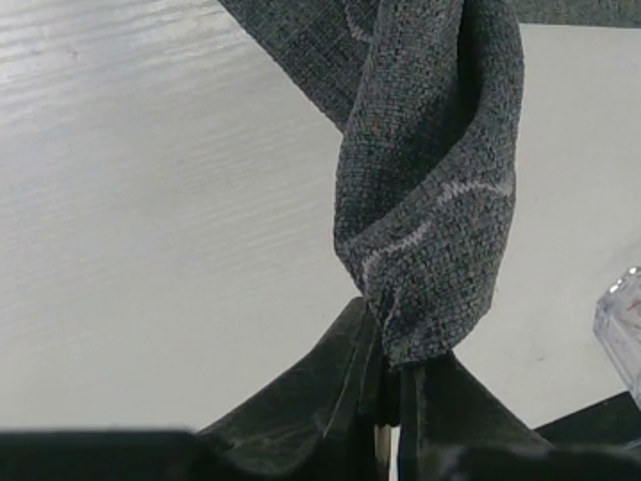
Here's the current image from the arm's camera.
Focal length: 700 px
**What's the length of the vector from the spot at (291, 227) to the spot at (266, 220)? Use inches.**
0.5 inches.

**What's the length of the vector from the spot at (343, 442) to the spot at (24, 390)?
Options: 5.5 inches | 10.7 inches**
10.7 inches

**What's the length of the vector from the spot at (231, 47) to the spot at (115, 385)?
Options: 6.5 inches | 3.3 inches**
6.5 inches

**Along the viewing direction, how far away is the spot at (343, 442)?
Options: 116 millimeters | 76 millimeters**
76 millimeters

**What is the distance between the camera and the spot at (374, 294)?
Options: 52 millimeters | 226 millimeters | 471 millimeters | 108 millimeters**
108 millimeters

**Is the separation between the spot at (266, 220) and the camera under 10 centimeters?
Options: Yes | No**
No

